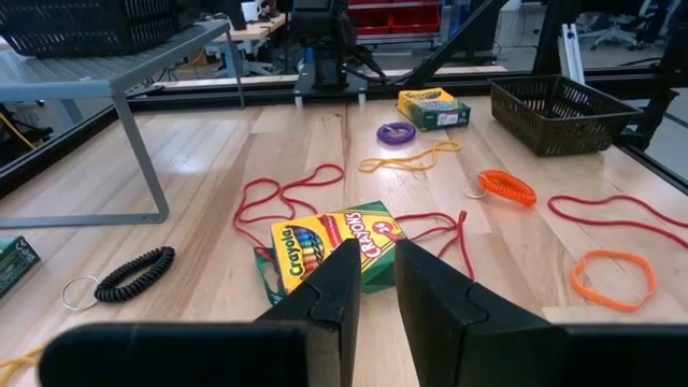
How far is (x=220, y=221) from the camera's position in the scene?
336mm

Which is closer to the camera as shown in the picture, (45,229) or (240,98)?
(45,229)

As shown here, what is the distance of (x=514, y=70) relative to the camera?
2.038 feet

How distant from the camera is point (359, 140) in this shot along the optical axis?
0.47m

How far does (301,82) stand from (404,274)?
0.57 metres

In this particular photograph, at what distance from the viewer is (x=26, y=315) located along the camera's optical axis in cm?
25.3

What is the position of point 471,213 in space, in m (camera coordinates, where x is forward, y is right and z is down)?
(0.326, 0.117, 0.015)

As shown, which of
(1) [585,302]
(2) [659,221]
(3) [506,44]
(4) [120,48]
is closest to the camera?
(1) [585,302]

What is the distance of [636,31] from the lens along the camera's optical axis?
3424 mm

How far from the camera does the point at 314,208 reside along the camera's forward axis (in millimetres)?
347

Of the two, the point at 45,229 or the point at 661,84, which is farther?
the point at 661,84

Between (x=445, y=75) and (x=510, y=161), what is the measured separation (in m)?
0.28

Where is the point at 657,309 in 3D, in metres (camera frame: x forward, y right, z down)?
(0.231, 0.207, 0.075)

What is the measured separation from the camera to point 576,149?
1.322 feet

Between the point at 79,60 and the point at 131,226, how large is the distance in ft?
0.55

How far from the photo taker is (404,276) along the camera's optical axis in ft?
0.30

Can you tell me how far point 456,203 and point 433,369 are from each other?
283 millimetres

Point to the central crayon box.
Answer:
[332,243]
